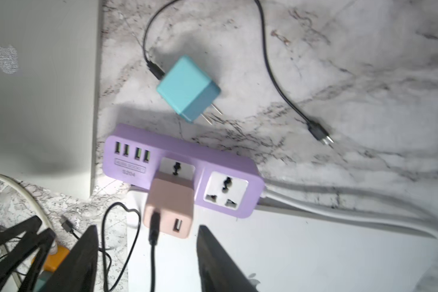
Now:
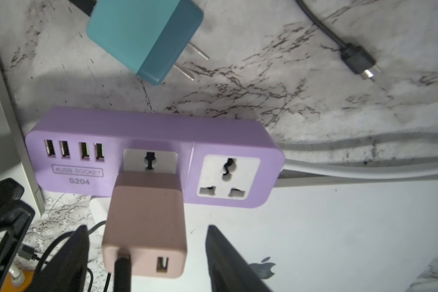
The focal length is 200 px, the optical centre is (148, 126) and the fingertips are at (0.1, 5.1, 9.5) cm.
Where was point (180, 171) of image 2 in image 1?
[195, 179]
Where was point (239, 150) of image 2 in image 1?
[235, 172]
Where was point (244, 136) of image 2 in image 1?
[239, 165]
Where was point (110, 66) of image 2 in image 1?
[161, 106]
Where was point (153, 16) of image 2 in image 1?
[193, 88]
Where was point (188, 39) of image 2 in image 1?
[210, 102]
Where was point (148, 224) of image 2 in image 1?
[172, 200]
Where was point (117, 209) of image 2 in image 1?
[154, 189]
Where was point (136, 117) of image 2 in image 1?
[171, 139]
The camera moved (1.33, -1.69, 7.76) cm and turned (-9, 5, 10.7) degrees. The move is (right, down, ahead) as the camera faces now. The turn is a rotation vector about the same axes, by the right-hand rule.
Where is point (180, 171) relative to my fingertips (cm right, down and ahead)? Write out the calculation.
Match in image 1: (195, 179)
Lens distortion: small
Corrected for the turn = (195, 179) rotated by (9, -5, -10.7) degrees = (182, 138)
Parallax in y = 138 − 171 = -33 px
Pixels from centre = 138 − 126 = 12 px
Depth = (focal length × move down − pixels from centre × move ahead) ÷ parallax = (200 × (-1.69) − 12 × 7.76) ÷ (-33) = (-338 − 93.12) ÷ (-33) = -431.12 ÷ (-33) = 13.1 cm
Right of the camera = (x − centre x) × depth ÷ focal length = (180 − 148) × 13.1 ÷ 200 = 2.1 cm
Down from the camera = (y − centre y) × depth ÷ focal length = (171 − 126) × 13.1 ÷ 200 = 2.9 cm
From the fingertips = (right, down, depth) − fingertips = (2.1, 2.9, 13.1) − (0.1, 5.1, 9.5) = (2.0, -2.2, 3.6) cm
Is that point where the fingertips would close? no
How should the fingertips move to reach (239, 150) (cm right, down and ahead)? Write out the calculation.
Match in image 1: (235, 172)
Lens distortion: small, but non-square pixels can throw off triangulation
Depth ≈ 11.6 cm
Right of the camera = (x − centre x) × depth ÷ focal length = (239 − 148) × 11.6 ÷ 200 = 5.3 cm
Down from the camera = (y − centre y) × depth ÷ focal length = (150 − 126) × 11.6 ÷ 200 = 1.4 cm
From the fingertips = (right, down, depth) − fingertips = (5.3, 1.4, 11.6) − (0.1, 5.1, 9.5) = (5.2, -3.7, 2.1) cm
Is that point where the fingertips would close? no
